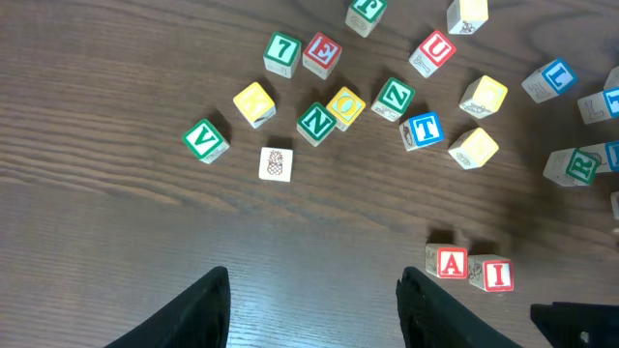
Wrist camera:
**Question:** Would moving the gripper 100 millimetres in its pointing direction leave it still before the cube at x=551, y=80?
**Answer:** Yes

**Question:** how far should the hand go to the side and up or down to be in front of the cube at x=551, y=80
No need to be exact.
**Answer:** 253 millimetres right and 17 millimetres up, roughly.

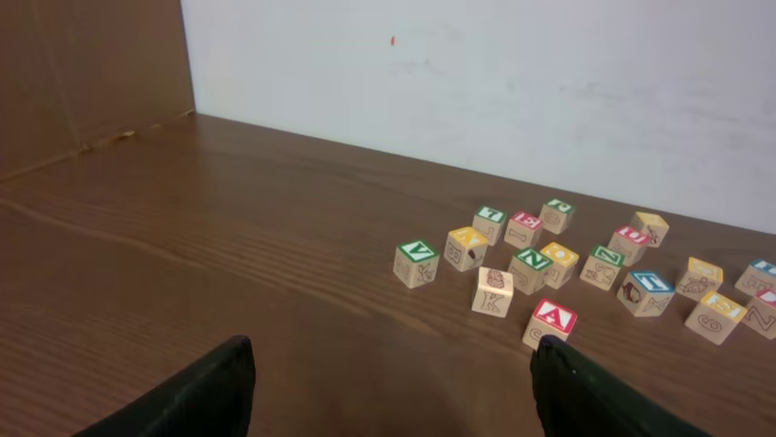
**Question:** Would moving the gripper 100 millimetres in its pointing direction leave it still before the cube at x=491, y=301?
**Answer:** Yes

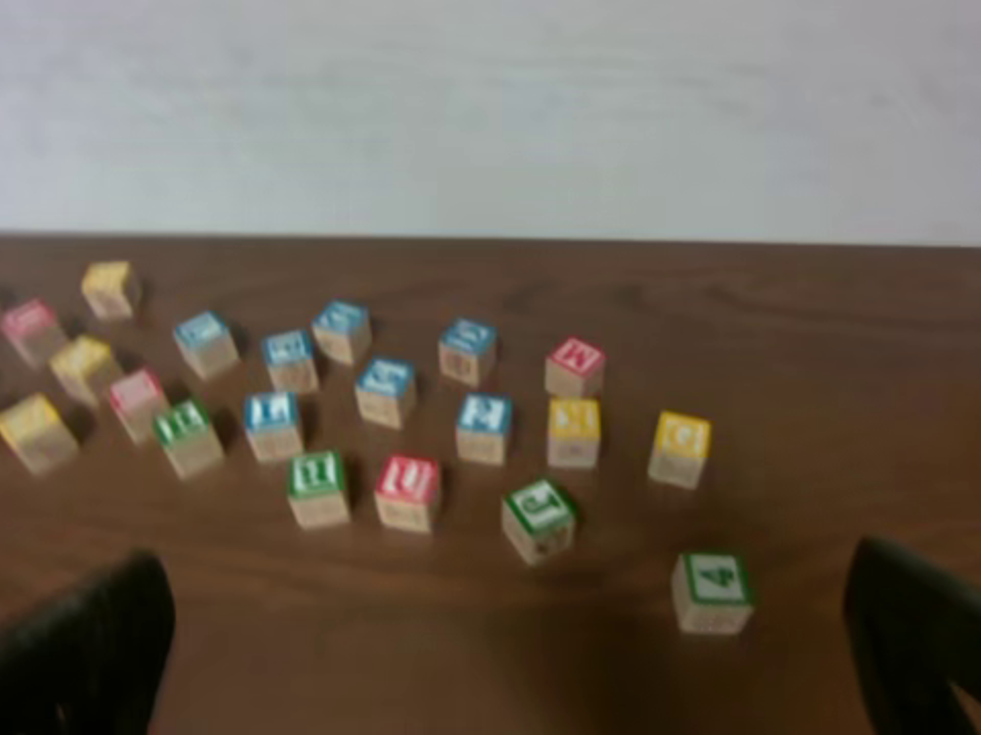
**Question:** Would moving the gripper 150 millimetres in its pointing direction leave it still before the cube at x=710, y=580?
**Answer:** Yes

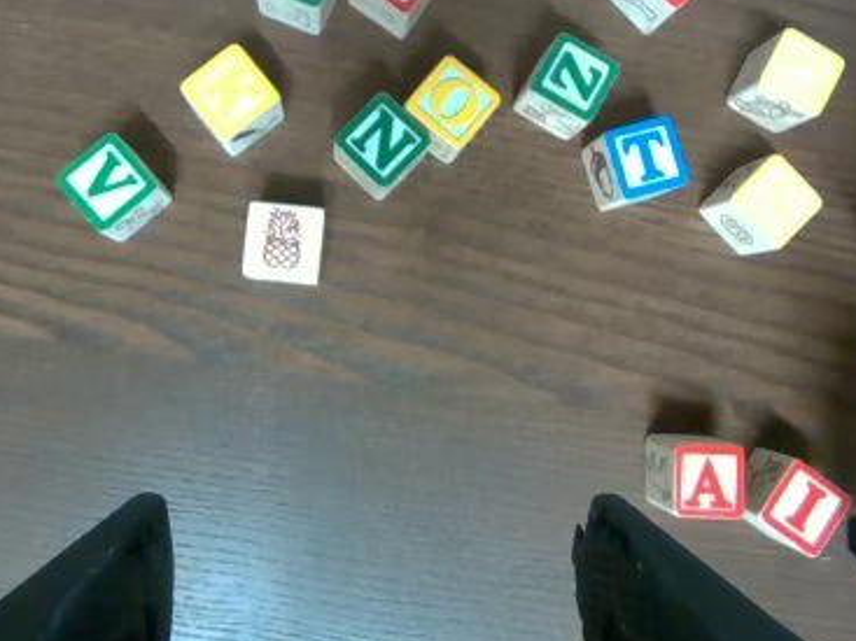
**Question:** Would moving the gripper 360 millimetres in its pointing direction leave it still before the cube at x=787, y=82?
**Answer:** No

